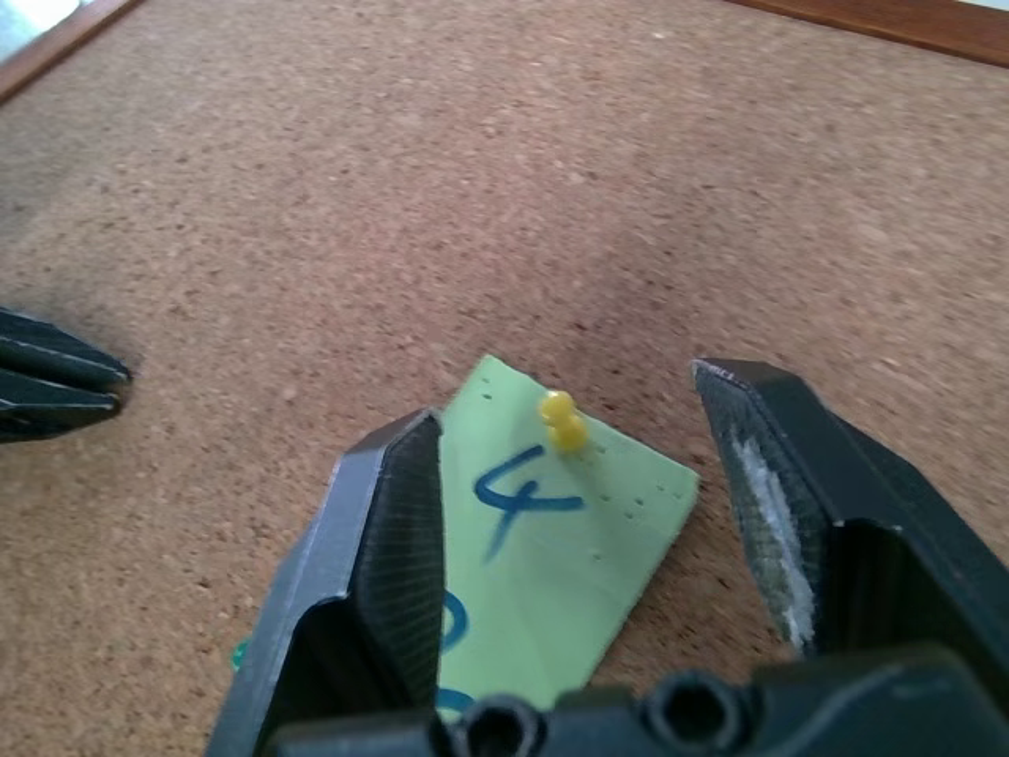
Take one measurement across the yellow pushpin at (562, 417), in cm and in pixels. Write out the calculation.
Real size ≈ 1.4 cm
Endpoints: (554, 390), (574, 452)
Size in the image = √((574 − 554)² + (452 − 390)²) = 65 px
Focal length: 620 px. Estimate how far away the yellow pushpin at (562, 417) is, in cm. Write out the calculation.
Depth = focal length × real size / size in the image = 620 × 1.4 / 65 = 13.4 cm
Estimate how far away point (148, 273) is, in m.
0.166
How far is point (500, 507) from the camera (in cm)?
12.6
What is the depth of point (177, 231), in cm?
17.2
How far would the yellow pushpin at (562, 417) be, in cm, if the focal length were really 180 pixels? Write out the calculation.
Depth = focal length × real size / size in the image = 180 × 1.4 / 65 = 3.9 cm
